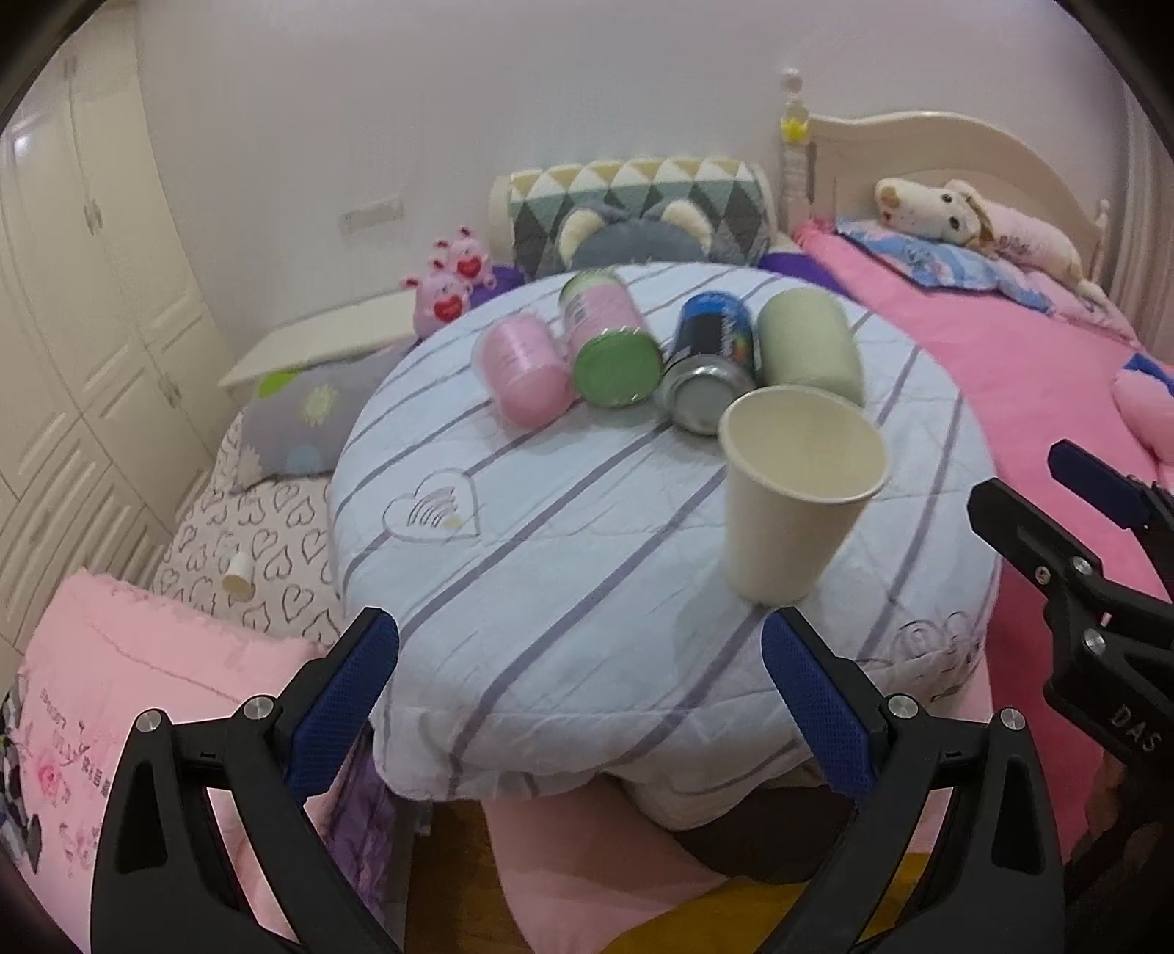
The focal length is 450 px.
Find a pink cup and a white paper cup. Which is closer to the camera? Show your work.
Pink cup: pixel (519, 362), depth ≈ 29.6 cm
White paper cup: pixel (808, 461), depth ≈ 18.9 cm
Depths: 18.9 < 29.6
Answer: white paper cup
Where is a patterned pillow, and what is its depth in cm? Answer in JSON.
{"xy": [927, 263], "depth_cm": 74.2}
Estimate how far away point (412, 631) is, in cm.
22.1
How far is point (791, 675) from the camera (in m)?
0.090
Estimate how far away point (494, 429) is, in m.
0.329
